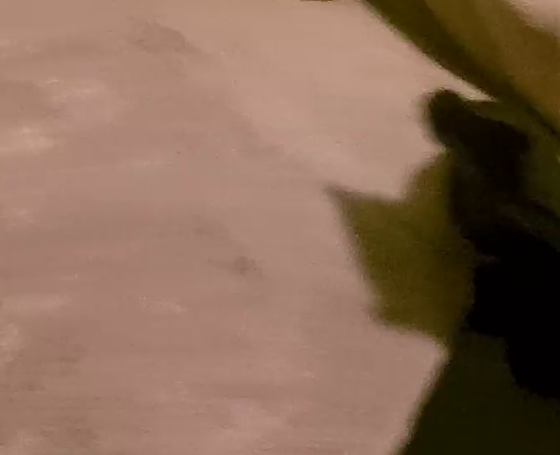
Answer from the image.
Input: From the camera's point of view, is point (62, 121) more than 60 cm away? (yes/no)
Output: No.
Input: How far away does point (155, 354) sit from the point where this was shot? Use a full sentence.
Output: Point (155, 354) has a depth from the camera of 8.4 in.
